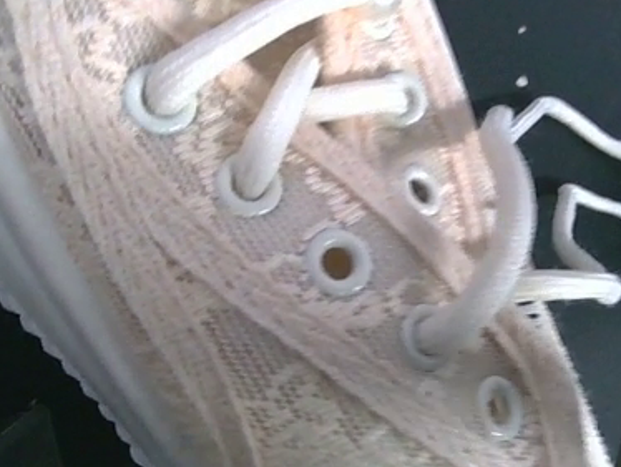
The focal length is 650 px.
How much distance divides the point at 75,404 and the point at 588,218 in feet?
0.57

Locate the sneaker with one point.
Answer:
(301, 323)

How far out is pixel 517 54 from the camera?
203 millimetres

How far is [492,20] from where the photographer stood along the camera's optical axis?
0.20 m

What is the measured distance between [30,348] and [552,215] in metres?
0.16

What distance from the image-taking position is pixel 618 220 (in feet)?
0.75

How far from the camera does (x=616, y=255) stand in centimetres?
22.7

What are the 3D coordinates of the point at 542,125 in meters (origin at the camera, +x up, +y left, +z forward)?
(0.035, -0.075, 0.208)

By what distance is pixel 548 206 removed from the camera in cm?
20.5

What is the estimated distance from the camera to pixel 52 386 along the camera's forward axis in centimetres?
11.8

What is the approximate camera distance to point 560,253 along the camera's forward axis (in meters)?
0.20

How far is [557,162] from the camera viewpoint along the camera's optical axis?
211mm

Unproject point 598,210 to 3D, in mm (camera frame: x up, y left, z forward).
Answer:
(8, -100, 222)
